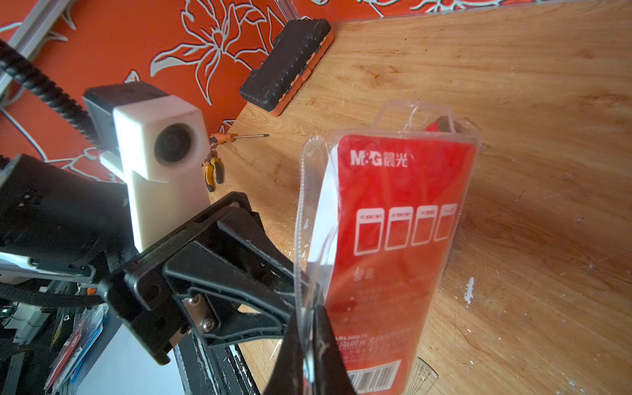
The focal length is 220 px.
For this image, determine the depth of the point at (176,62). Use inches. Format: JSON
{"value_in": 25.0}
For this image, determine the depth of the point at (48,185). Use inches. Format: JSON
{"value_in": 5.8}
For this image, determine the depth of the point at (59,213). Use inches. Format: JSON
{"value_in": 5.9}
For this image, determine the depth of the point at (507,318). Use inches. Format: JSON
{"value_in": 9.1}
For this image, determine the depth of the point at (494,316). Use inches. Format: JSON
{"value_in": 9.3}
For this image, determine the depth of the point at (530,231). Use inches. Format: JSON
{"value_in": 9.7}
